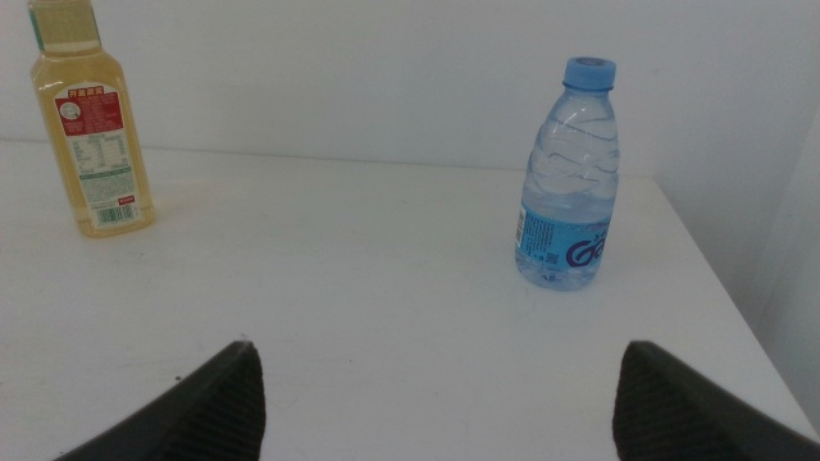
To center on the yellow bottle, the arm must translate left.
